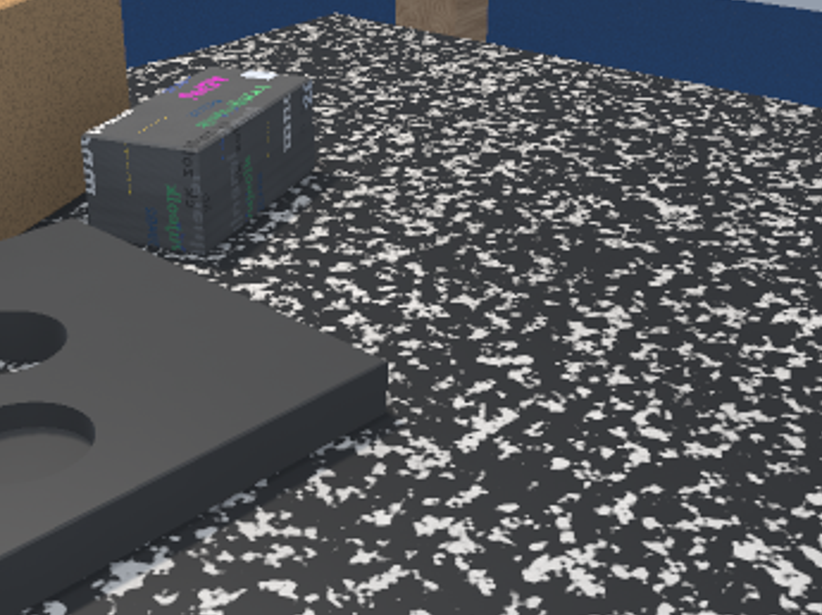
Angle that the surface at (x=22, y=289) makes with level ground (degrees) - 0°
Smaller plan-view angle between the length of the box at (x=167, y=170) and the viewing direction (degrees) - 19°
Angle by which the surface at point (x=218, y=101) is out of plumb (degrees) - 90°
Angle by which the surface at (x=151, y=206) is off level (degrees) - 90°
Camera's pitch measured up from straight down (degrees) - 64°
